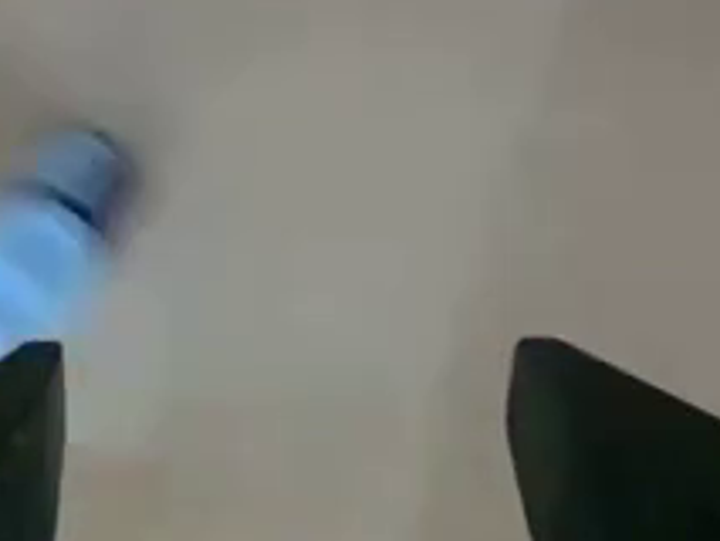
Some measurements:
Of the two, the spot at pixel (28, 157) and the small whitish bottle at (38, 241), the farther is the spot at pixel (28, 157).
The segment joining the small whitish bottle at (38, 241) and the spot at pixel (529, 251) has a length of 8.2 cm.
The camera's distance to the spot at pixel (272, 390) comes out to 19.6 cm.
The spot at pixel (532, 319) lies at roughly 19.3 cm from the camera.
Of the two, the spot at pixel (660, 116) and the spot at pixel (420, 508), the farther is the spot at pixel (420, 508).
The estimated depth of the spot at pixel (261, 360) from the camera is 19.3 cm.
